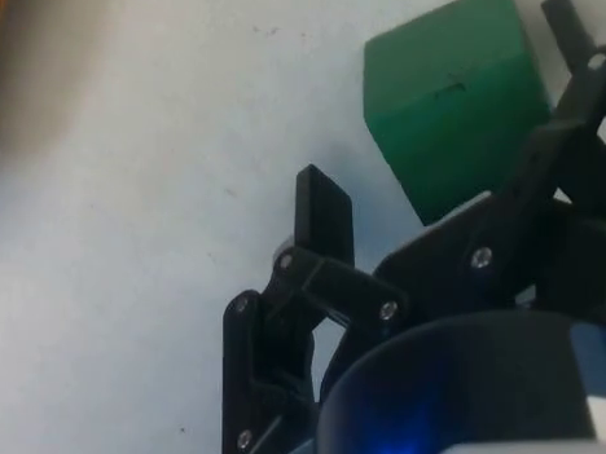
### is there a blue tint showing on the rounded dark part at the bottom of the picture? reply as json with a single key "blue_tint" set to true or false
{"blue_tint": true}

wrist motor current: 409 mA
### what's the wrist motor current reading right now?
it's 409 mA

### pixel (x=328, y=26) or the green block at (x=457, y=98) nearer to camera
Reply in plain English.
The green block at (x=457, y=98), by the look of it.

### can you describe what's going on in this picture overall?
a black robot gripper with jointed fingers is reaching over a pale, slightly marked surface. a green block sits near the top right, close to the fingers. there's also a sliver of something orange-brown at the top left corner.

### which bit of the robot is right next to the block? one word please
gripper

### Pixel (x=545, y=95) or pixel (x=108, y=43): which one is farther away from the camera? Reply in plain English.
Pixel (x=108, y=43) is farther.

